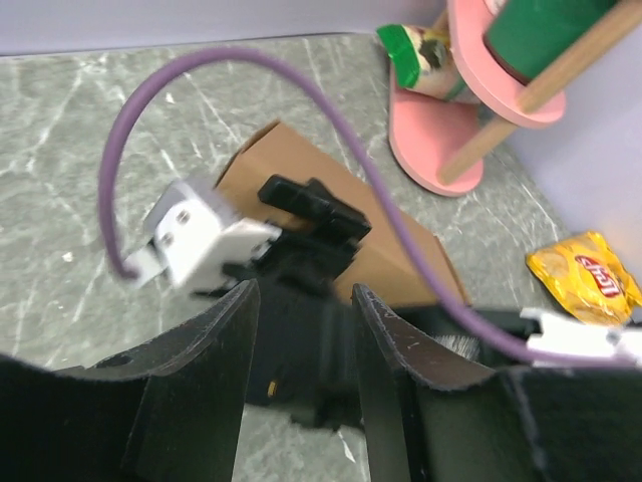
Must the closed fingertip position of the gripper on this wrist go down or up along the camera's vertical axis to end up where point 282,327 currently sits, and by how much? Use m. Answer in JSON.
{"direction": "down", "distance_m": 0.021}

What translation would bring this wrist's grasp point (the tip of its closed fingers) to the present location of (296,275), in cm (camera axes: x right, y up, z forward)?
(-1.0, -0.4, 11.4)

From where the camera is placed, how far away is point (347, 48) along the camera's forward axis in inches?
28.44

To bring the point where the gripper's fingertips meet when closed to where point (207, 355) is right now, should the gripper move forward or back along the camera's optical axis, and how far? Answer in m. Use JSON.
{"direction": "back", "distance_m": 0.061}

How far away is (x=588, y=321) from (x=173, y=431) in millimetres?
697

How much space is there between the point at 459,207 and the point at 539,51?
0.259 m

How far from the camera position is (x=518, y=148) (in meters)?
0.818

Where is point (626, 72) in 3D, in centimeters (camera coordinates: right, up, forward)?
(49.9, 27.8, 63.2)

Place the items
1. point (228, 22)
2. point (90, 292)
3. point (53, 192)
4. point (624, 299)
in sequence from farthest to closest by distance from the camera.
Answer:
point (624, 299) > point (228, 22) > point (53, 192) > point (90, 292)

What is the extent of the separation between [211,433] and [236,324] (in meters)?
0.032

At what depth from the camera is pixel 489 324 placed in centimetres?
21.3

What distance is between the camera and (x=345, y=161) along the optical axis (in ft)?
1.978

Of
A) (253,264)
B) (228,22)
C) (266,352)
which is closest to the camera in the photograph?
(266,352)

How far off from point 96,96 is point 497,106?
50.1 centimetres

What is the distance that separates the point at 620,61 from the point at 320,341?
748 mm

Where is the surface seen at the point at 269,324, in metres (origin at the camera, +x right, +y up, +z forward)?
(-0.023, -0.037, 0.180)

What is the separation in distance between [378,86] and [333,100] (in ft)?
0.372

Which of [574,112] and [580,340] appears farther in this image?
[574,112]

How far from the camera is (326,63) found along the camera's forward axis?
26.85 inches

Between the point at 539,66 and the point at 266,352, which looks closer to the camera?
the point at 266,352

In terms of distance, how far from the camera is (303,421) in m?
0.221

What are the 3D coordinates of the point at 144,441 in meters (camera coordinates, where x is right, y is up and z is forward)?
(-0.027, -0.031, 0.061)

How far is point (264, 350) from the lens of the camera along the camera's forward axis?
0.569ft

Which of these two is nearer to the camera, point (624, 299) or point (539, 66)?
point (539, 66)

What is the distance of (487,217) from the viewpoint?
67.1cm

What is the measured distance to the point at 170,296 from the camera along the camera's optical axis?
1.397ft

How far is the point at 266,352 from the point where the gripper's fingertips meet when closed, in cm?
4.3
